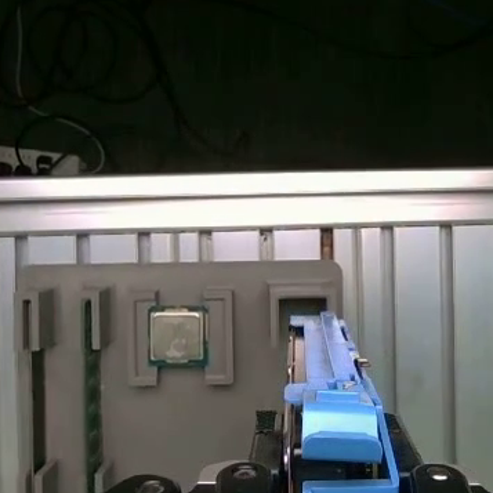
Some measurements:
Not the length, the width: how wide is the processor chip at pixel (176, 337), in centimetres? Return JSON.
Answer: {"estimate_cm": 3.6}
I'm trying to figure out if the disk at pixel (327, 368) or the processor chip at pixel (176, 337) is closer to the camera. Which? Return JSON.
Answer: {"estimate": "disk"}
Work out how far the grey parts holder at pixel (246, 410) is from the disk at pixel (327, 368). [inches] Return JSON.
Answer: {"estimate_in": 7.9}
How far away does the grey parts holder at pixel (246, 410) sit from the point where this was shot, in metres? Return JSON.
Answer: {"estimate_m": 0.348}
